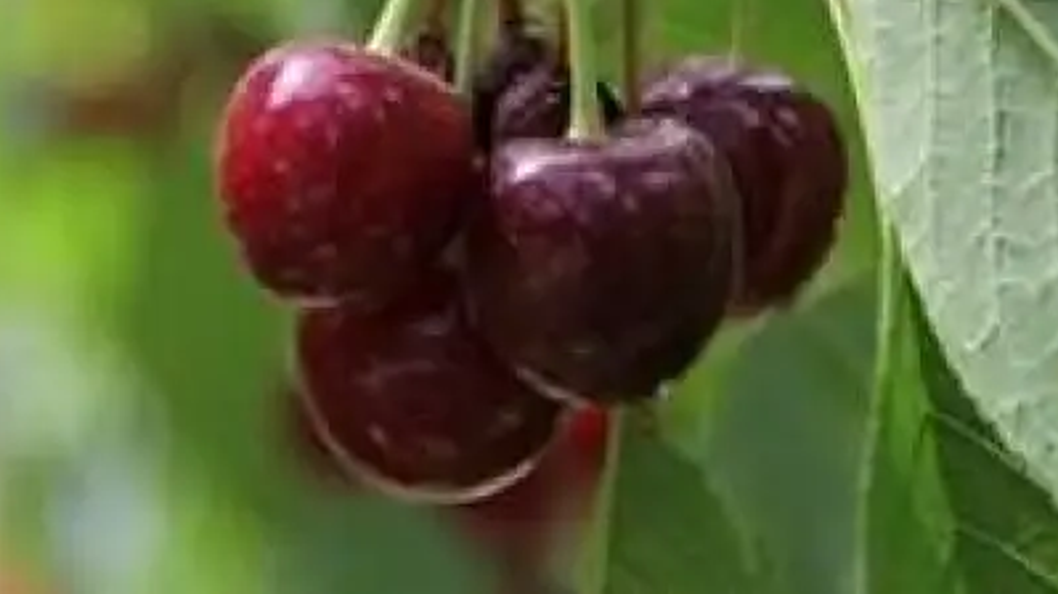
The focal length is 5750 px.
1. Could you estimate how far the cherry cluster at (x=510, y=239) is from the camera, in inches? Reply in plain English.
The cherry cluster at (x=510, y=239) appears at a camera distance of 17.8in.
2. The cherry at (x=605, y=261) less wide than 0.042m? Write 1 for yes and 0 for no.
1
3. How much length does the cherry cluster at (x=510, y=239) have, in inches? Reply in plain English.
At its longest, the cherry cluster at (x=510, y=239) measures roughly 1.9in.
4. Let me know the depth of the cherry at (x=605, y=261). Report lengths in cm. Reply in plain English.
From the viewpoint of this photo, the cherry at (x=605, y=261) is 44.3cm away.
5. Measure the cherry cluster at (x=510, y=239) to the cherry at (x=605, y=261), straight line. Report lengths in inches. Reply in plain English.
A string stretched from the cherry cluster at (x=510, y=239) to the cherry at (x=605, y=261) would measure 0.5in.
